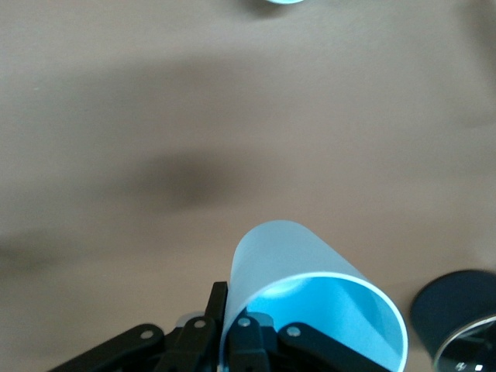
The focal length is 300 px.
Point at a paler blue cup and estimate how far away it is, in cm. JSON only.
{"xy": [288, 277], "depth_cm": 11.6}
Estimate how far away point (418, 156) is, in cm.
38.5
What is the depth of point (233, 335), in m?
0.108
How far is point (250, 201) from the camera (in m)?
0.411
